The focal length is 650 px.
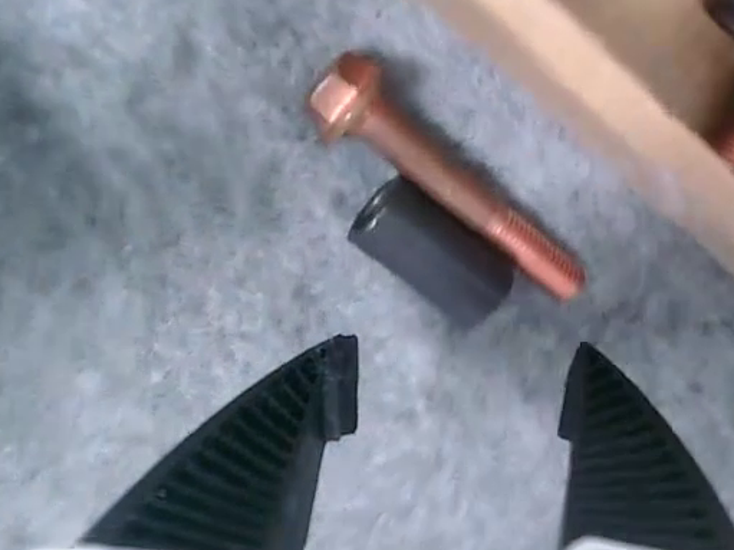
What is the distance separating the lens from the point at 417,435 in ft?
0.561

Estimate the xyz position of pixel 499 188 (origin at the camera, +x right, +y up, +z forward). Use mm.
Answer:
(30, 20, 147)

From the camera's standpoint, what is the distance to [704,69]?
0.446ft

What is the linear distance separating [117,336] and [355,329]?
2.25 inches

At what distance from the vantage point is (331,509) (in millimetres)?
180

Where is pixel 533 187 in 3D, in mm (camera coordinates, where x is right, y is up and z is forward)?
(39, 20, 147)

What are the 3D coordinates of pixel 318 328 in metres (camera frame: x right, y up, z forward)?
(-0.012, -0.013, 0.161)

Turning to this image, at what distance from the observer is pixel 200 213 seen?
15.0 cm

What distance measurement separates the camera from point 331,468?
17.5 cm

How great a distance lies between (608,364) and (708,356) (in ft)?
0.185

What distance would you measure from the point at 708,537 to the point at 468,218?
0.253 feet

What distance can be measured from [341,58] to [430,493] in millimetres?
116

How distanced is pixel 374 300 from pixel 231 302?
3.4 centimetres

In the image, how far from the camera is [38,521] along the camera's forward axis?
0.182m

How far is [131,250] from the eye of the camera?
0.504 ft

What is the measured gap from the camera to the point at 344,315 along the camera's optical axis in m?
0.159

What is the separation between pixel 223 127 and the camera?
143 millimetres

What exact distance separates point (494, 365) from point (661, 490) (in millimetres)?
75

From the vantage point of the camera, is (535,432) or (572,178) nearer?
(572,178)

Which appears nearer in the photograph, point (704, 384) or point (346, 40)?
point (346, 40)
